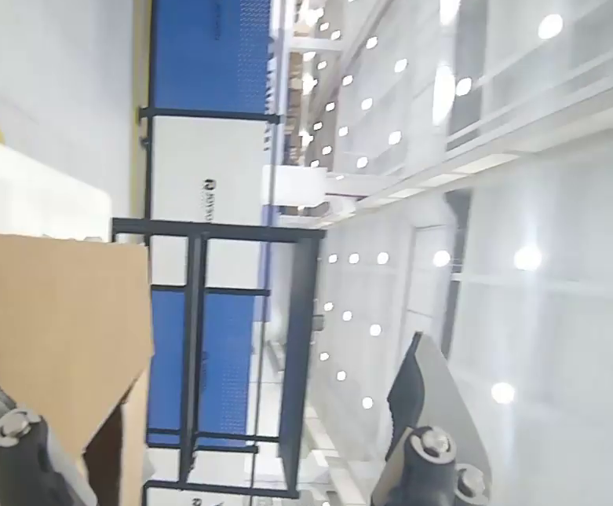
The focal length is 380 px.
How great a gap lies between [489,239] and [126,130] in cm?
437.9

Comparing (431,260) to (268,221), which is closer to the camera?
(268,221)

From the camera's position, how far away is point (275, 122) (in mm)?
3218

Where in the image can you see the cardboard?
(17,309)

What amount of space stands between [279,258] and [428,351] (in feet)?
10.44

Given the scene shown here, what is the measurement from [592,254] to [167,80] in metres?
4.24

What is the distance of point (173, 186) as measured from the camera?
304.3 centimetres

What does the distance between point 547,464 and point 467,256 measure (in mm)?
2580

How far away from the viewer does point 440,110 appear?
5698mm

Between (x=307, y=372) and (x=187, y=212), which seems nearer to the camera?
(x=307, y=372)

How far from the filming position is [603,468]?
11.422 feet

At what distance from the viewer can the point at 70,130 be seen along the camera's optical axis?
1747mm

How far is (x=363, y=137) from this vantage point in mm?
6906

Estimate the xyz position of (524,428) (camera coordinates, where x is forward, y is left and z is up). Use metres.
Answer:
(4.176, -2.352, -1.869)

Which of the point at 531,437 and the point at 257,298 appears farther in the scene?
the point at 531,437

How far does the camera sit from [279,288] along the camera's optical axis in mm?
3302

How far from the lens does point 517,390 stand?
172.04 inches

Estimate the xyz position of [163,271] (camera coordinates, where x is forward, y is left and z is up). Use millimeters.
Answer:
(3089, 1205, -137)
